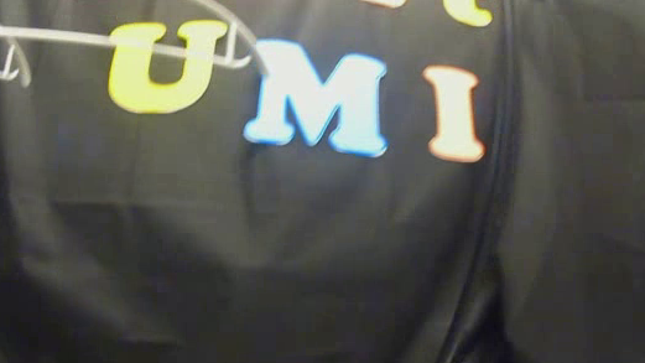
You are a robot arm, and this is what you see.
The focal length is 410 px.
Query: If I'm looking through this camera, how far away is the spot at pixel x=279, y=356?
Result: 87.3 cm
Query: Distance of the spot at pixel x=188, y=40 from the lens?
Result: 92.0 cm
Query: Estimate depth: the spot at pixel x=255, y=88.
Result: 91.7 cm
Query: Who's farther from the camera here, the spot at pixel x=575, y=195 or the spot at pixel x=454, y=72?
Result: the spot at pixel x=454, y=72
Query: Not the pixel distance, the real one: how far is the spot at pixel x=575, y=195 from the spot at pixel x=478, y=192?
Result: 27.7 cm
